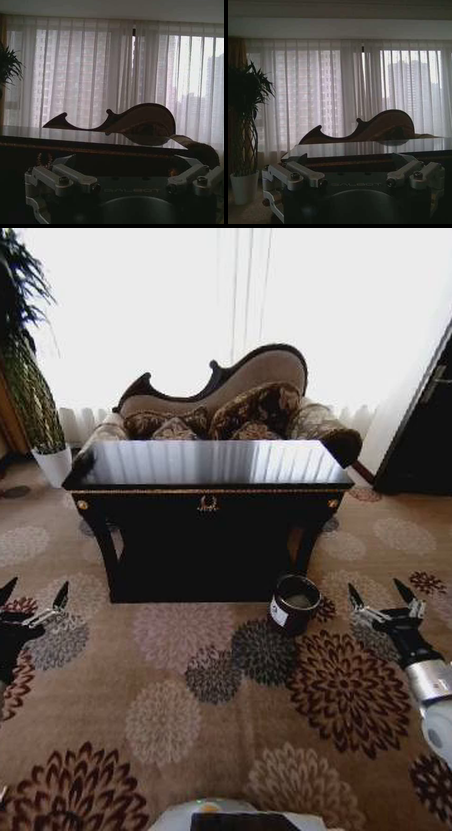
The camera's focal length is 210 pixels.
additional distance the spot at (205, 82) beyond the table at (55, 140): 2.14 metres
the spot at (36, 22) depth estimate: 3.17 metres
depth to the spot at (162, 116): 2.40 metres
